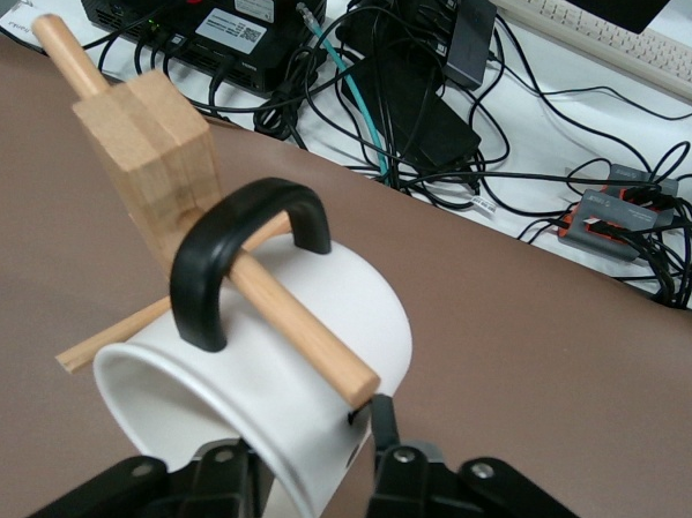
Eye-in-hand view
### What's the camera's distance to the spot at (573,337) (centimetres)? Roughly is fine.
Around 49 cm.

### Length of the straight line joining the spot at (155,312) and the spot at (329,6) (centimetres)? Roughly is fine.
Around 60 cm.

### What's the distance to the spot at (2,82) from the camera position (centimetres)? Roughly is fine.
Around 52 cm.

### the depth at the spot at (146,121) (centimetres)? Roughly is fine.
Around 11 cm.

### what depth is the spot at (155,312) at
(Unit: centimetres) Roughly is fine.
Around 21 cm.

### what depth is the spot at (47,39) at
(Unit: centimetres) Roughly is fine.
Around 14 cm.

